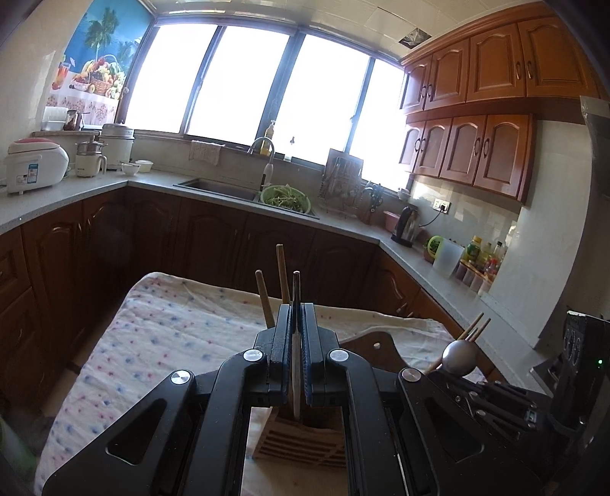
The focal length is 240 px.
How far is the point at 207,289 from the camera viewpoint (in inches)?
17.93

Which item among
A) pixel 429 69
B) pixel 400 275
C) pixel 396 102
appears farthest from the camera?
pixel 396 102

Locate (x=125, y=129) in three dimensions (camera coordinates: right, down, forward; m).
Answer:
(-1.095, -0.785, 1.094)

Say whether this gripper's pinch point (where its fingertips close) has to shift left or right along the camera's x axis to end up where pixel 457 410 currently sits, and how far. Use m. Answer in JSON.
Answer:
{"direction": "right", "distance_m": 0.049}

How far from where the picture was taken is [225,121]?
1.615 metres

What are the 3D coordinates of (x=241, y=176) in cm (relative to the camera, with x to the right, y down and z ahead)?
(-36.8, -51.6, 157.3)

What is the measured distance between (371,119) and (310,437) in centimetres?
208.1

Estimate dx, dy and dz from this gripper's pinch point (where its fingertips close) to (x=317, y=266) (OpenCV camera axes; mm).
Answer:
(130, 55, 1144)

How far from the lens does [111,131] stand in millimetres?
1018

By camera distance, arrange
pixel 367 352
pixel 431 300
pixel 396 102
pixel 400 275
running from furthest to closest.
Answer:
pixel 396 102, pixel 400 275, pixel 431 300, pixel 367 352

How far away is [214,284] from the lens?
1265 millimetres

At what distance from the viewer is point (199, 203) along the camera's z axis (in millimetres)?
1097

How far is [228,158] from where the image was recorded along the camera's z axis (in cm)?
152.9

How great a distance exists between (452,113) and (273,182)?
129.3 cm

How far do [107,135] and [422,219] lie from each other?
234.1cm

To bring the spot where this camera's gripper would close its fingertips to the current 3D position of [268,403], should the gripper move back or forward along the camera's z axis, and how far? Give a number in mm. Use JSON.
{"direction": "back", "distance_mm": 66}

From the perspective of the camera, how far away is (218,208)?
111.8 centimetres

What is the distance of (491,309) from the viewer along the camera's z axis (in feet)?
2.304

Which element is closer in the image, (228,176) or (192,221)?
(192,221)

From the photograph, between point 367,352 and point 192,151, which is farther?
point 192,151

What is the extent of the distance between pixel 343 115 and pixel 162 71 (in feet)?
5.358

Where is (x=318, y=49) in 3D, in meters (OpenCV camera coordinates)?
(0.207, -1.682, 1.430)

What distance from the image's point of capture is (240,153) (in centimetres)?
152.8

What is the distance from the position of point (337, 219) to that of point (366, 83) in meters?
1.277

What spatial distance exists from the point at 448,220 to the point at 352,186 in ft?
2.386

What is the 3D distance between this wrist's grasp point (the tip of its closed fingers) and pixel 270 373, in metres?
0.059
